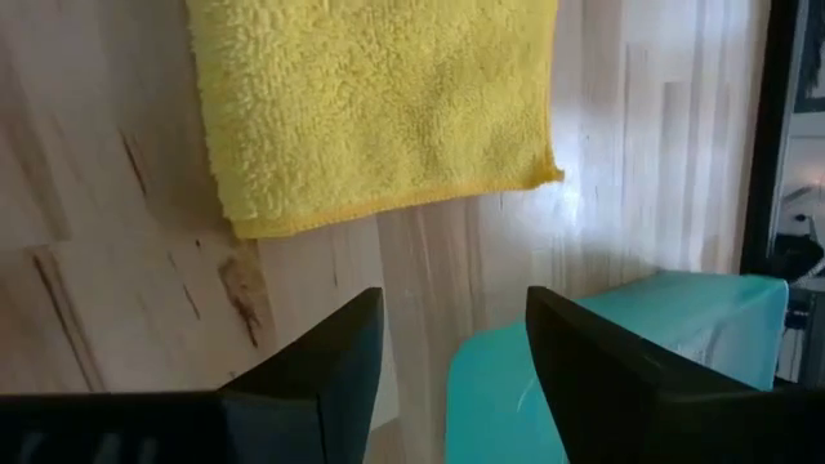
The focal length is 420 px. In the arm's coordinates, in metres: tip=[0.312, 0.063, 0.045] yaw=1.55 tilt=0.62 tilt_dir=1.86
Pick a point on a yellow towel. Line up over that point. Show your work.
Yellow towel: pixel (377, 97)
Where the gripper would land: (362, 261)
Error right in the picture: about 0.003 m
Error up in the picture: about 0.057 m
Picture right, in the arm's axes = (cos(yaw), sin(yaw)) = (cos(1.55), sin(1.55)) = (0.021, 1.000)
Picture up, in the arm's axes = (-sin(yaw), cos(yaw)) = (-1.000, 0.021)
Move = error right * picture right + error up * picture up = 0.003 * (0.021, 1.000) + 0.057 * (-1.000, 0.021) = (-0.057, 0.004) m
Goal = tip + move = (0.312, 0.063) + (-0.057, 0.004) = (0.255, 0.067) m
Length of the move = sqrt((-0.057)^2 + 0.004^2) = 0.057 m
Already lined up (within 0.02 m)? 0.057 >= 0.02, so no
